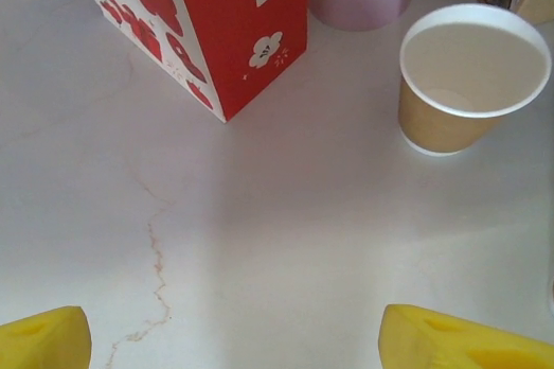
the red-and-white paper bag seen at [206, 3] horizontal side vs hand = left
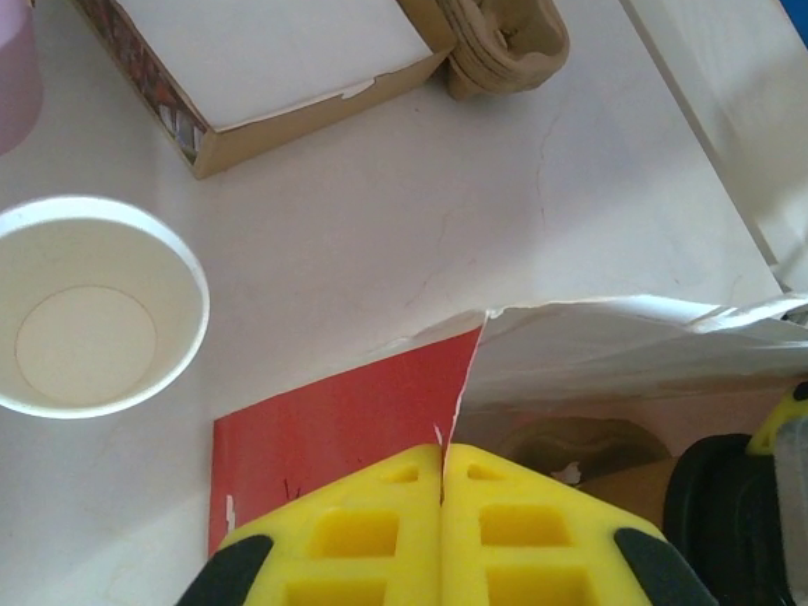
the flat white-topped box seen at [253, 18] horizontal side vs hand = left
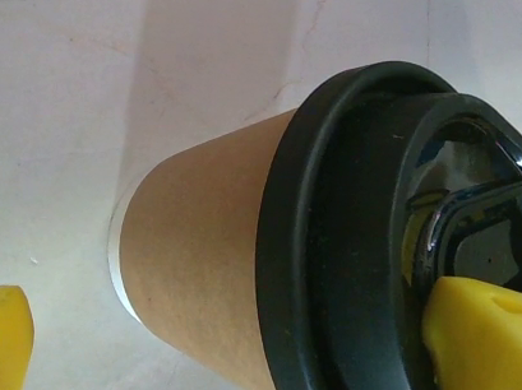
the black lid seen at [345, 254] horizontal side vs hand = right
